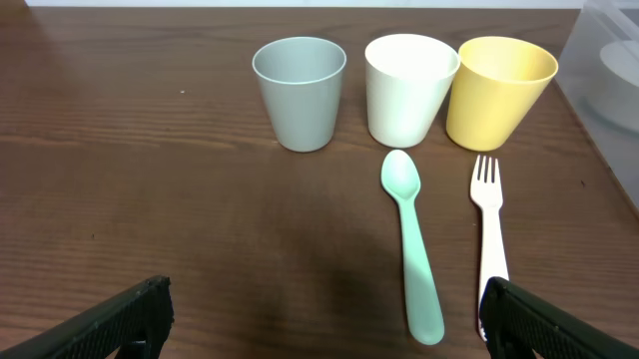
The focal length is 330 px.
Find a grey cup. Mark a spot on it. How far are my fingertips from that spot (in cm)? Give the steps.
Where the fingertips would meet: at (318, 294), depth ≈ 9.5 cm
Grey cup: at (298, 63), depth ≈ 30.1 cm
Ahead = object depth − fingertip depth = 30.1 − 9.5 = 20.6 cm
Right of the fingertips ≈ -2.1 cm
Down from the fingertips ≈ -14.2 cm
Total distance = √(ahead² + right² + down²) = √(20.6² + (-2.1)² + (-14.2)²) = 25.1 cm
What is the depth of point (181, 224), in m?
0.26
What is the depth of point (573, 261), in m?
0.23
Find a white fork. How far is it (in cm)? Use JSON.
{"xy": [484, 187], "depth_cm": 27.7}
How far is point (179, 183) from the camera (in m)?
0.29
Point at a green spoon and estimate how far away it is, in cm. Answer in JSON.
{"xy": [400, 176], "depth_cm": 28.1}
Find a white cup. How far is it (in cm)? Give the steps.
Pixel: (411, 60)
Edges: (412, 35), (412, 145)
Apparent size = 145 − 35 = 110 px
True size ≈ 9.9 cm
Distance from the camera = focal length × true size ÷ apparent size = 330 × 9.9 ÷ 110 = 29.7 cm
